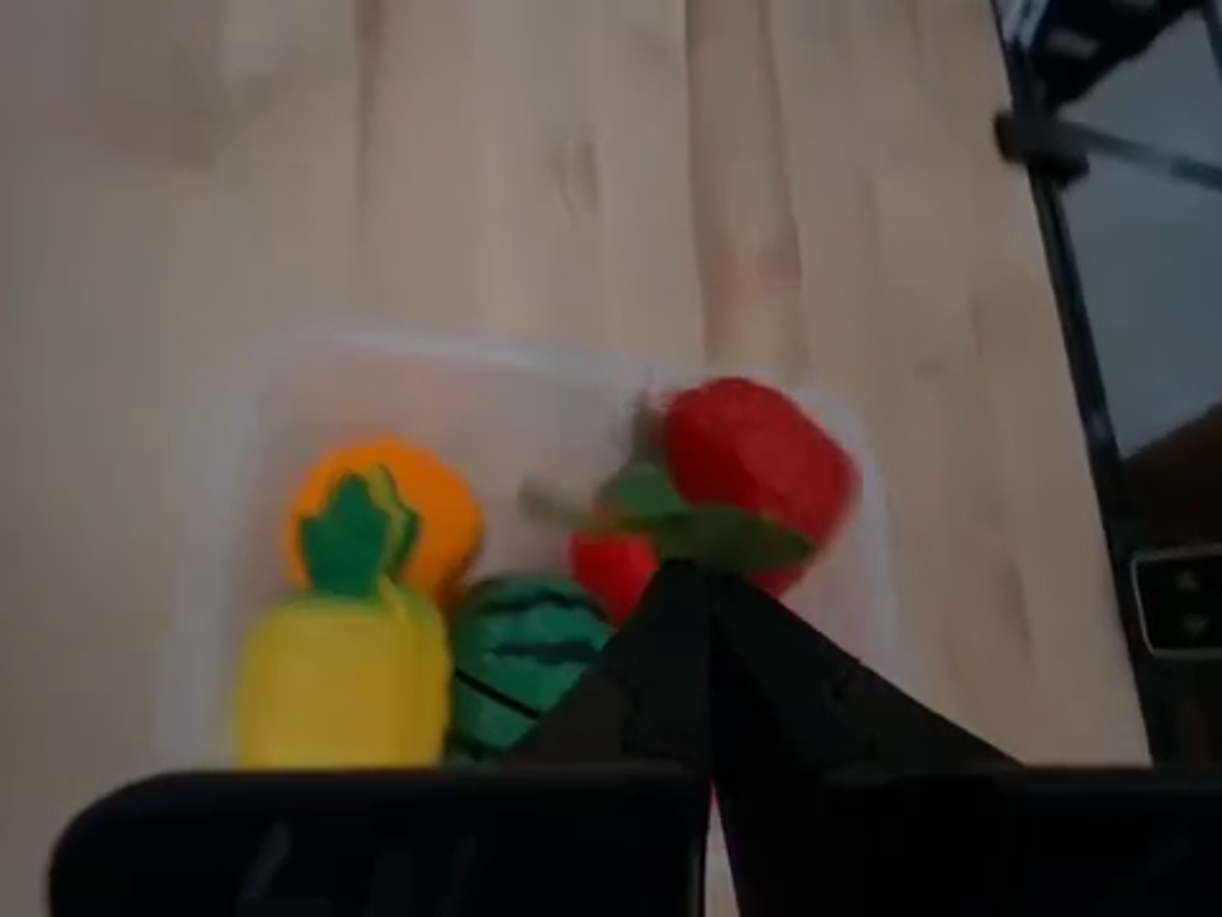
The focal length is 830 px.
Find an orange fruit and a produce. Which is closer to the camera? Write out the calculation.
Orange fruit: pixel (434, 492), depth ≈ 21.3 cm
Produce: pixel (344, 653), depth ≈ 17.9 cm
Compare the depths: 17.9 < 21.3
Answer: produce
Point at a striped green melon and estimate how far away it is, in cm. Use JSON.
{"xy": [530, 632], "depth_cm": 21.7}
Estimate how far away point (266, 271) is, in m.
0.292
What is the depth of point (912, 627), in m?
0.351
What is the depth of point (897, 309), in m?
0.398
